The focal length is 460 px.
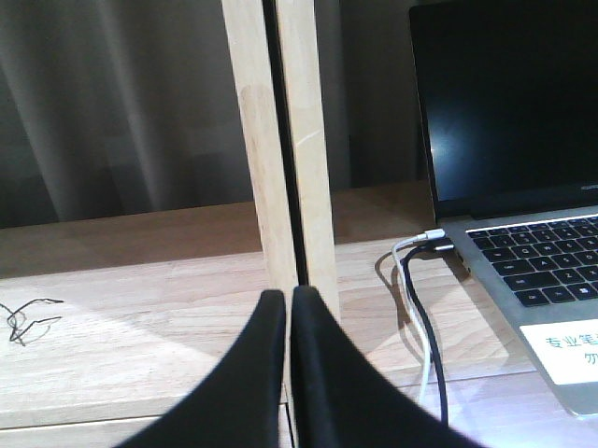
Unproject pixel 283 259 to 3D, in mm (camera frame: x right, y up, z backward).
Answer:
(-2, -33, -273)

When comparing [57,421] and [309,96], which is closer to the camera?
[309,96]

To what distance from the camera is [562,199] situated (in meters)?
0.460

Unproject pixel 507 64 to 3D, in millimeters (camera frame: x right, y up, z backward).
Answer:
(217, 138, -458)

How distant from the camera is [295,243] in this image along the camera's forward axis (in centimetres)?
28.1

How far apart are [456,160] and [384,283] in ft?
0.500

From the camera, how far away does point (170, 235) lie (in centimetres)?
52.8

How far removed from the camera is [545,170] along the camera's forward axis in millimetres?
461

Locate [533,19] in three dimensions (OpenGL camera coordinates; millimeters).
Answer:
(240, 182, -454)

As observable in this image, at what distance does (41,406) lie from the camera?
322 millimetres

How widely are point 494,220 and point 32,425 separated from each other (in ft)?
1.374

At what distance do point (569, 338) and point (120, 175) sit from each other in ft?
1.863

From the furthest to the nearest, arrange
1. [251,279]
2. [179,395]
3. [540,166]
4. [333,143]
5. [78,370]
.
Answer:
[333,143] > [540,166] > [251,279] > [78,370] > [179,395]

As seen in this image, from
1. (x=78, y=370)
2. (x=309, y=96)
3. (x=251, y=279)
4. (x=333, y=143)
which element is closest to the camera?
(x=309, y=96)

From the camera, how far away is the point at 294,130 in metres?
0.242

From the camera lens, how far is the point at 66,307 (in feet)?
1.382

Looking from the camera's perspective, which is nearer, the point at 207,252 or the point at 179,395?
the point at 179,395

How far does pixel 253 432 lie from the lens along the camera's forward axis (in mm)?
61

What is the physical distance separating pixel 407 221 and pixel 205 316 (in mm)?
236

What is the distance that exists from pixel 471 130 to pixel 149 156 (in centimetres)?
41.4

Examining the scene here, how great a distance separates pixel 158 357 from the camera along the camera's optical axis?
350 mm

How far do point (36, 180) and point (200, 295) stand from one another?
0.392m

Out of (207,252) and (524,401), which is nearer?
(524,401)
